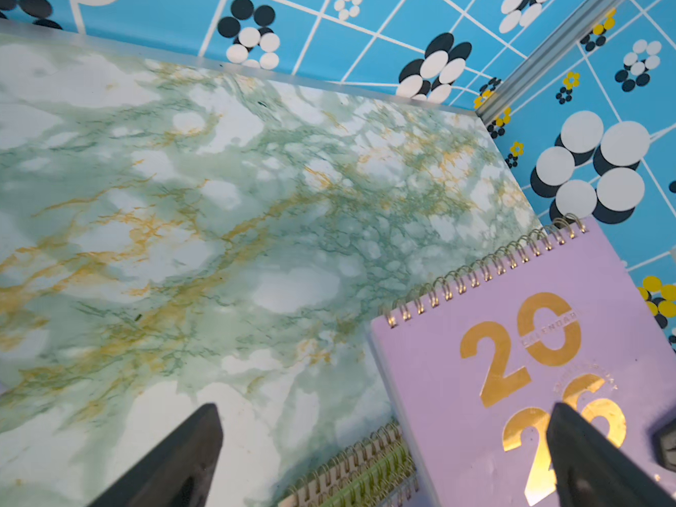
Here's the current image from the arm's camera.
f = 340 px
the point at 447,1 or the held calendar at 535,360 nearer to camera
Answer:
The nearer one is the held calendar at 535,360.
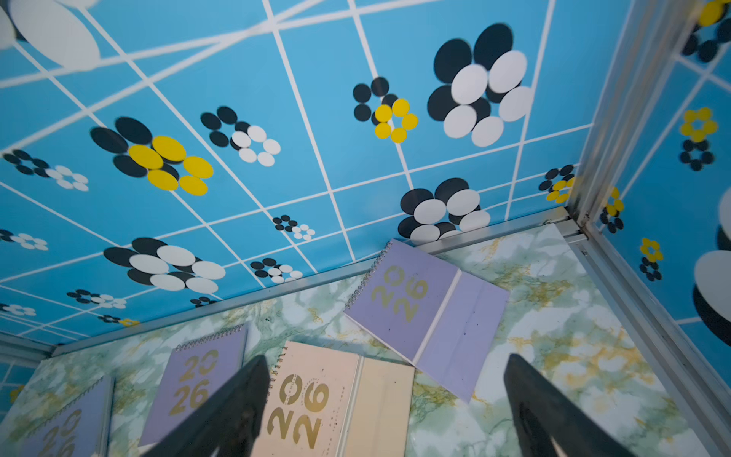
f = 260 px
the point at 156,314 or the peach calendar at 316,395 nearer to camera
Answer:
The nearer one is the peach calendar at 316,395.
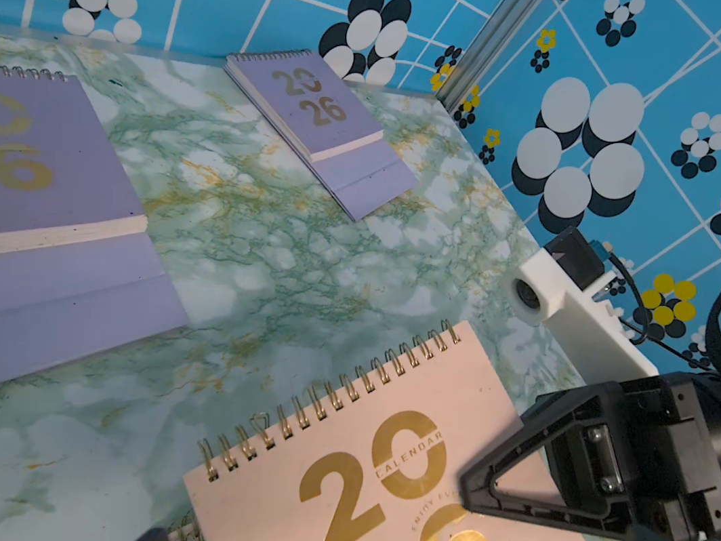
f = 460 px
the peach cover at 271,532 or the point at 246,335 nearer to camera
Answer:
The nearer one is the peach cover at 271,532.
